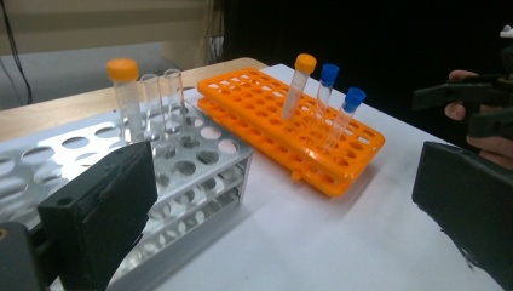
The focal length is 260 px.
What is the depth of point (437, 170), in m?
0.085
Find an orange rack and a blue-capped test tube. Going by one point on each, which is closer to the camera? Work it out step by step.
Orange rack: pixel (242, 100), depth: about 35.2 cm
Blue-capped test tube: pixel (355, 96), depth: about 23.7 cm
Comparison: 23.7 < 35.2
Closer to the camera: blue-capped test tube
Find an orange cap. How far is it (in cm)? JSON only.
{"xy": [121, 67], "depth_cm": 19.1}
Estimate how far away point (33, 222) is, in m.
0.140
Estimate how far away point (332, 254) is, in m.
0.248
